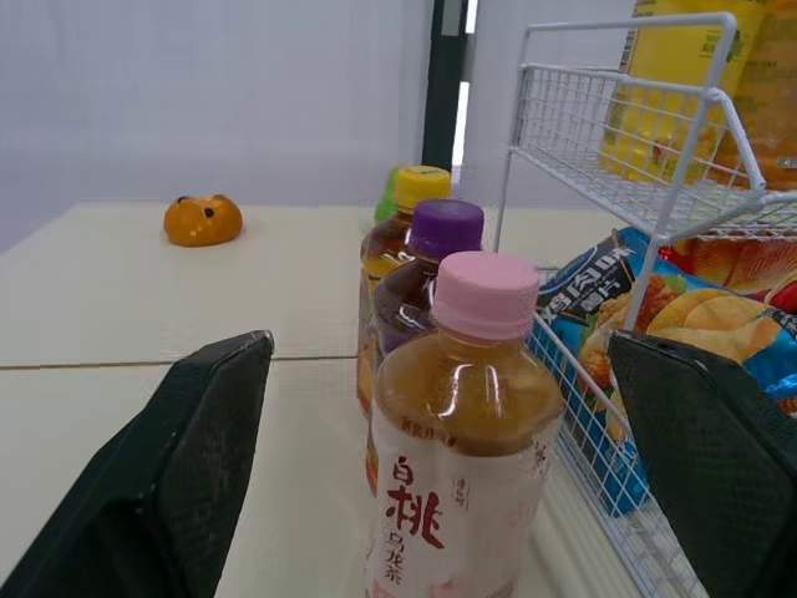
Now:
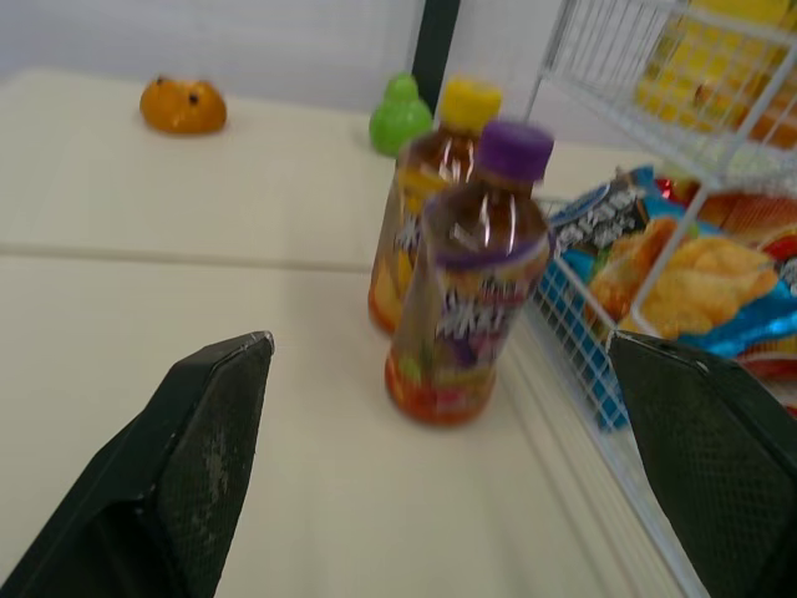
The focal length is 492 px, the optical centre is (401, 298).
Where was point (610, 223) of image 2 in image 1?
[596, 285]
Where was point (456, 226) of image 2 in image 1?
[403, 307]
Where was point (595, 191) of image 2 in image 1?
[584, 255]
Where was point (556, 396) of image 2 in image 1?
[561, 477]
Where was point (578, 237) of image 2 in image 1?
[566, 302]
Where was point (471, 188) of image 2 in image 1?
[410, 268]
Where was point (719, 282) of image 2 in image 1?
[713, 336]
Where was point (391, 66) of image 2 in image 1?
[402, 160]
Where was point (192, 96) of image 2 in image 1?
[208, 209]
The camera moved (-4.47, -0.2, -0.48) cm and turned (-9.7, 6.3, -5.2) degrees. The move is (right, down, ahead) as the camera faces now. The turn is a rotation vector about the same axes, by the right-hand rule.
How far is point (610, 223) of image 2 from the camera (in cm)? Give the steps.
Same point in image 1: (596, 285)
Lens distortion: small
Corrected for the turn = (596, 285) rotated by (9.7, -6.3, 5.2) degrees = (542, 218)
Parallax in x = 542 - 610 = -68 px
Pixels from centre = 542 - 401 = 141 px
Depth = (focal length · move right - pixels from centre · move ahead) / parallax = (492 · (-4.47) - 141 · (-0.48)) / (-68) = (-2199.24 - (-67.68)) / (-68) = -2131.56 / (-68) = 31.3 cm
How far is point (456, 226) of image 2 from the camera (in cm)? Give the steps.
Same point in image 1: (403, 307)
Lens distortion: small
Corrected for the turn = (403, 307) rotated by (9.7, -6.3, 5.2) degrees = (351, 221)
Parallax in x = 351 - 456 = -105 px
Pixels from centre = 351 - 401 = -50 px
Depth = (focal length · move right - pixels from centre · move ahead) / parallax = (492 · (-4.47) - (-50) · (-0.48)) / (-105) = (-2199.24 - 24) / (-105) = -2223.24 / (-105) = 21.2 cm
